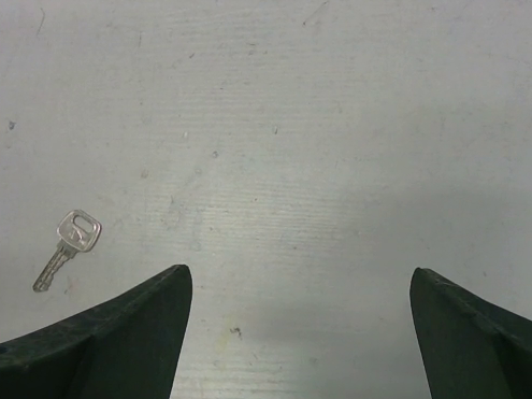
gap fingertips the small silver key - 16.5cm
